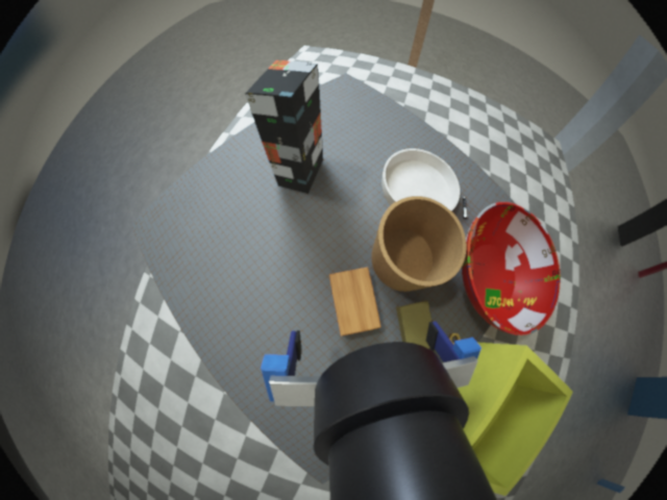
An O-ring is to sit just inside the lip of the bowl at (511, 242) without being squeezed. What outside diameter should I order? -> 14cm
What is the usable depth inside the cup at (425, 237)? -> 7cm
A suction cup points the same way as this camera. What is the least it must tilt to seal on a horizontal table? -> 17°
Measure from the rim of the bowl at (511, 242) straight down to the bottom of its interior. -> 6cm
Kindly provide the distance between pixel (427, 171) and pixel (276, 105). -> 22cm
